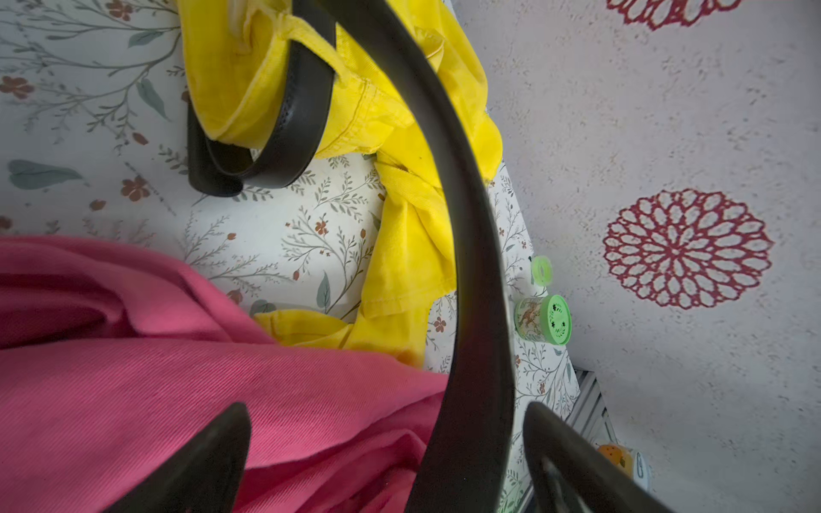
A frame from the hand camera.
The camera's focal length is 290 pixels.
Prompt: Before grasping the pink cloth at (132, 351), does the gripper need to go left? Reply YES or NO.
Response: YES

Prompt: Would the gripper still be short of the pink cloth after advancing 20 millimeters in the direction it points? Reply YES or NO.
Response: YES

